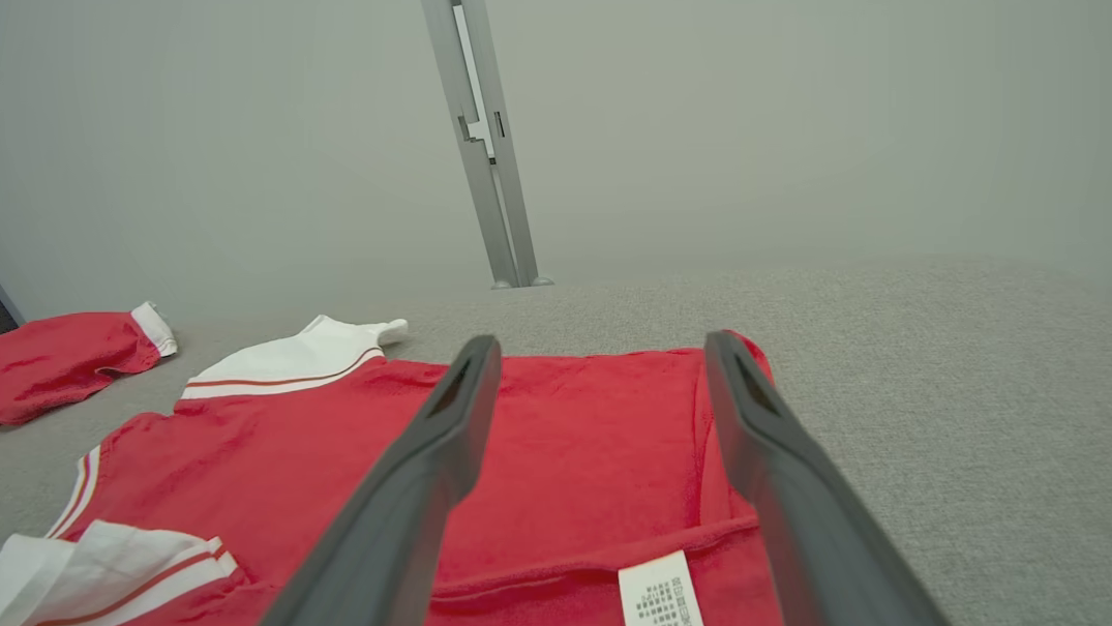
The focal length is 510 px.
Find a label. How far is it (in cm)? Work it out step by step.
Location: (660, 604)
Opposite edges: (623, 618), (696, 598)
Size in the image = sqrt((696 - 623)^2 + (618 - 598)^2) = 76 px
Actual size: about 2.6 cm
Depth = focal length * actual size / size in the image = 510 * 2.6 / 76 = 17.4 cm
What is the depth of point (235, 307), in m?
0.918
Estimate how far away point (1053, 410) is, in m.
0.268
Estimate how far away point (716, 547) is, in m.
0.196
